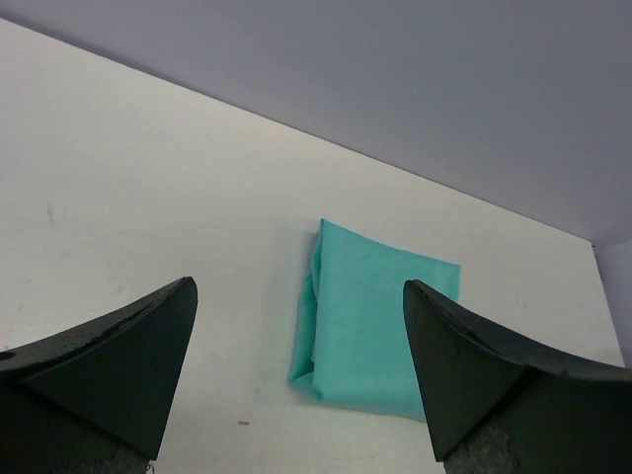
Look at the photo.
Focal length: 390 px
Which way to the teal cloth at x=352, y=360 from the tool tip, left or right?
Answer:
right
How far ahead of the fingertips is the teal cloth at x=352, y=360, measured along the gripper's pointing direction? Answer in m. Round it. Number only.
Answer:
0.06
